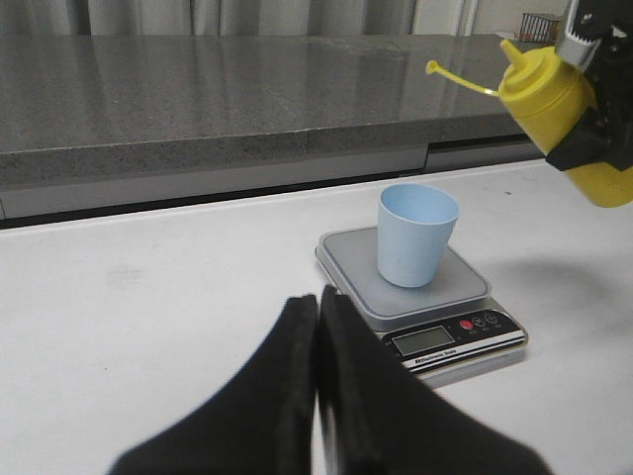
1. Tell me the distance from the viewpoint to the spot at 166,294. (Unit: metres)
0.495 m.
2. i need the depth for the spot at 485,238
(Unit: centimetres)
Depth: 62.8 cm.
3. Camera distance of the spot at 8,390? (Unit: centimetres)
Its depth is about 38.4 cm.
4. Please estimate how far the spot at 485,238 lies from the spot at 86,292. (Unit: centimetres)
It comes to 47.1 cm.
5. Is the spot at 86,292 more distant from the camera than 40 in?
no
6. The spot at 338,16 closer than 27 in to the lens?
no
